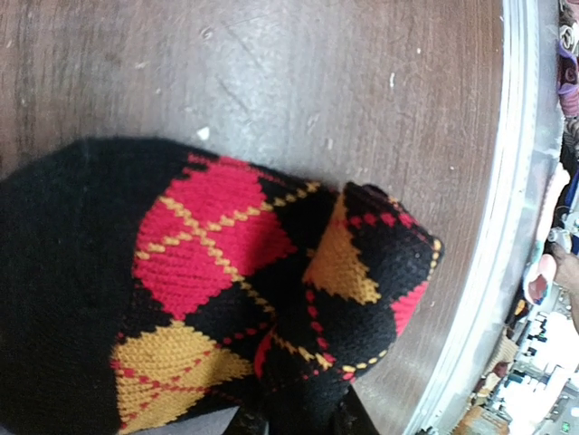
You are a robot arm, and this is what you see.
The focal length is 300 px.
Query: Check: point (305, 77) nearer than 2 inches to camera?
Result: no
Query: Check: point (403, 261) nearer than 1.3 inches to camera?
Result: no
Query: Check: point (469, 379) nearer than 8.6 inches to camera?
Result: no
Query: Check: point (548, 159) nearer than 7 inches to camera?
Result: no
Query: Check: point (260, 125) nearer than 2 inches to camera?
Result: no
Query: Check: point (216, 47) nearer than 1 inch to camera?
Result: no
